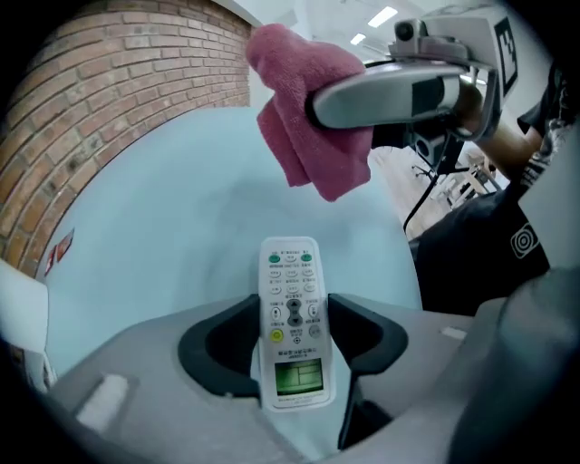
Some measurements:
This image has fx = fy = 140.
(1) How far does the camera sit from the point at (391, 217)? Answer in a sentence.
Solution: From the lens, the point at (391, 217) is about 193 millimeters away.
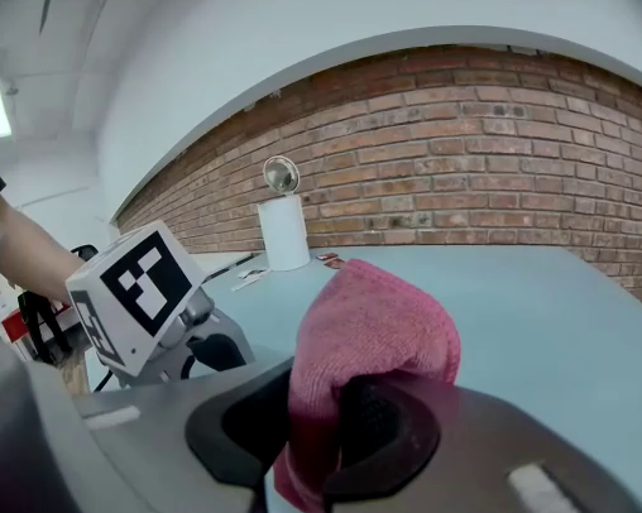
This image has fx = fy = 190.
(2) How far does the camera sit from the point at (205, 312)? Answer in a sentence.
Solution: From the lens, the point at (205, 312) is about 133 millimeters away.
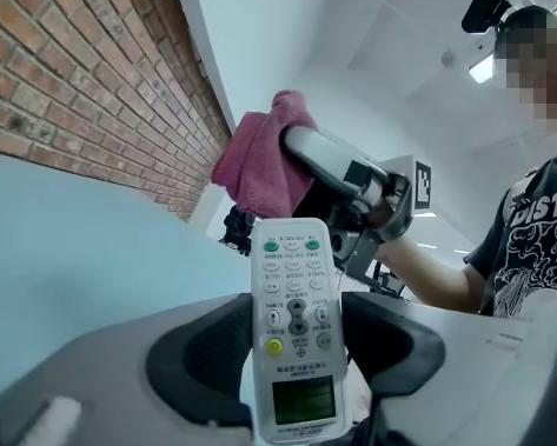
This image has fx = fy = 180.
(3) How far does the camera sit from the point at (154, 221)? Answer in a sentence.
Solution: From the lens, the point at (154, 221) is about 565 millimeters away.
